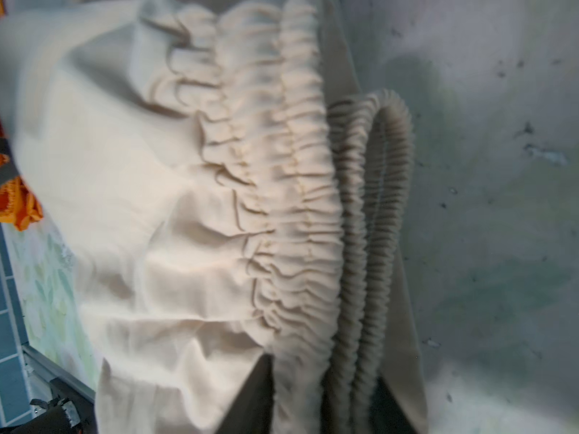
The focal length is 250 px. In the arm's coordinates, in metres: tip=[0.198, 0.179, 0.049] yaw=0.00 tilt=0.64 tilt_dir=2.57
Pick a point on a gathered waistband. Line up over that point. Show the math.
Gathered waistband: pixel (295, 188)
Spot straight below the gripper: (344, 321)
Error right in the picture: about 0.006 m, ignoring height (the point only appears left of the landing spot because of the viewpoint)
Error up in the picture: about 0.063 m
Picture right, in the arm's axes = (cos(yaw), sin(yaw)) = (cos(0.00), sin(0.00)) = (1.000, 0.000)
Picture up, in the arm's axes = (-sin(yaw), cos(yaw)) = (0.000, 1.000)
Move = error right * picture right + error up * picture up = 0.006 * (1.000, 0.000) + 0.063 * (0.000, 1.000) = (0.006, 0.063) m
Goal = tip + move = (0.198, 0.179) + (0.006, 0.063) = (0.204, 0.242) m
Distance to move = sqrt(0.006^2 + 0.063^2) = 0.063 m
Lined up before the move (within 0.02 m)? 0.063 >= 0.02, so no
